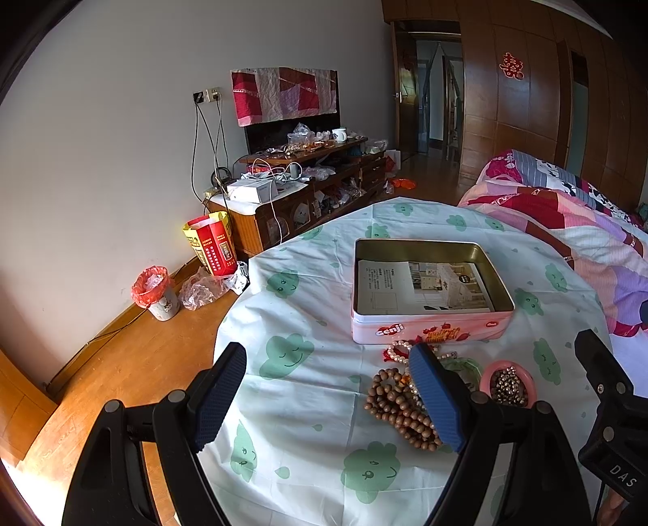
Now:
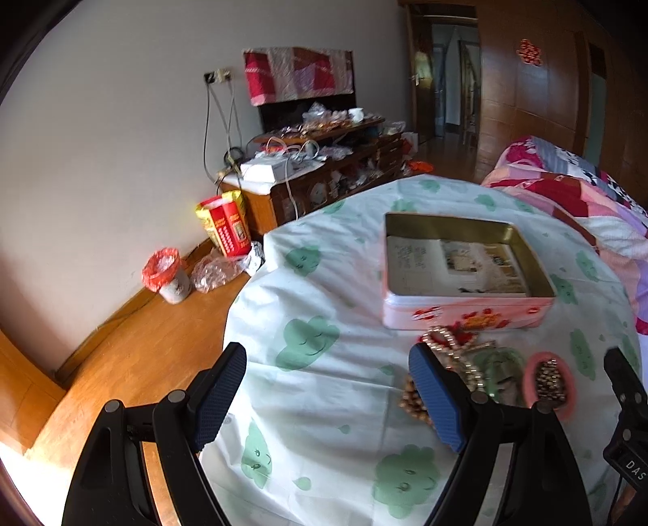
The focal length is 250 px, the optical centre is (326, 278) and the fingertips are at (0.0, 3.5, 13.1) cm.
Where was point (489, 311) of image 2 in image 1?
[448, 326]
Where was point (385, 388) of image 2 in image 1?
[353, 394]
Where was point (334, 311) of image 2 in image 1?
[310, 329]
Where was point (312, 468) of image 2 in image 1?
[291, 460]
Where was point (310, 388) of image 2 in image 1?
[288, 394]
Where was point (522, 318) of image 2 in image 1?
[482, 331]
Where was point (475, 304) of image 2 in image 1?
[435, 320]
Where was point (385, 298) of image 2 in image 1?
[352, 317]
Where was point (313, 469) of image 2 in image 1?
[291, 460]
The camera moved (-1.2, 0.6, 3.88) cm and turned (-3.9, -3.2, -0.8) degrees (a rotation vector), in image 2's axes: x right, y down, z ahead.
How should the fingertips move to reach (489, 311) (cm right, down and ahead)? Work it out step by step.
Match in image 1: (448, 326)
Lens distortion: too large to triangulate
Estimated depth: about 20.2 cm
Right of the camera: about 15.7 cm
Down from the camera: about 3.1 cm
Offset = (right, down, depth) - fingertips = (15.7, 3.1, 20.2) - (0.0, 3.5, 13.1) = (15.7, -0.4, 7.1) cm
Between the fingers? no
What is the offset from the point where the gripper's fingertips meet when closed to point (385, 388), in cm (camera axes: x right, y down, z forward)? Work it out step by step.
Match in image 1: (353, 394)
Lens distortion: too large to triangulate
Estimated depth: about 18.6 cm
Right of the camera: about 4.8 cm
Down from the camera: about 8.9 cm
Offset = (right, down, depth) - fingertips = (4.8, 8.9, 18.6) - (0.0, 3.5, 13.1) = (4.8, 5.4, 5.5) cm
Between the fingers? no
